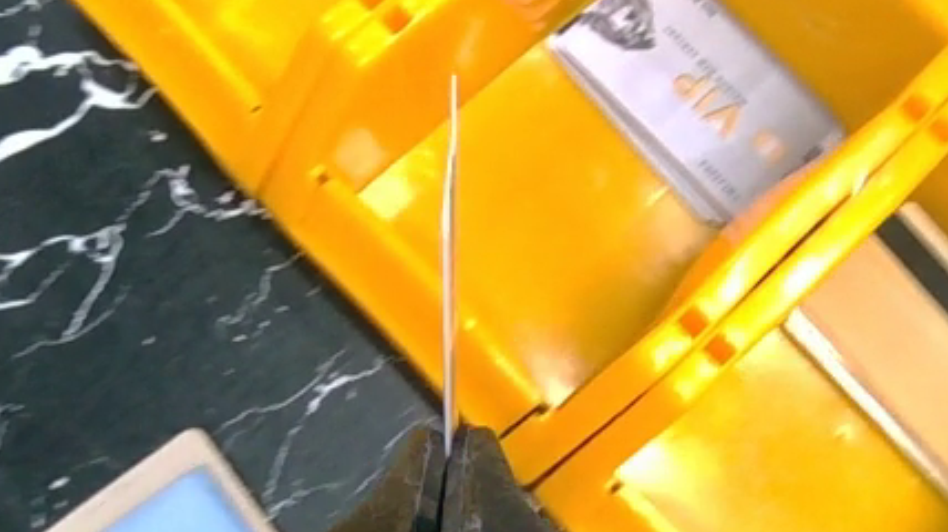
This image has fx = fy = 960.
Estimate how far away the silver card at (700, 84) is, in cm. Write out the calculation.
True span ≈ 5.7 cm
Edges: (634, 143), (754, 38)
Apparent span = √((754 − 634)² + (143 − 38)²) = 159 px
Depth = focal length × true span ÷ apparent span = 960 × 5.7 ÷ 159 = 34.4 cm
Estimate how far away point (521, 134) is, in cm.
32.9
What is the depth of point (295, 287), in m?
0.320
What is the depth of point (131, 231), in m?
0.320
